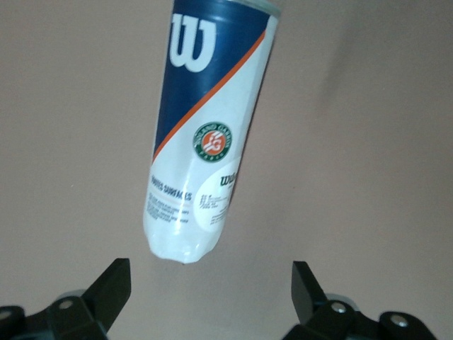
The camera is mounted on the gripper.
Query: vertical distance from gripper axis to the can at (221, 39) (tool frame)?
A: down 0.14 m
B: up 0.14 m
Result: B
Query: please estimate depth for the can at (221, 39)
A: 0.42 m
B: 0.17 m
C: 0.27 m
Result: B
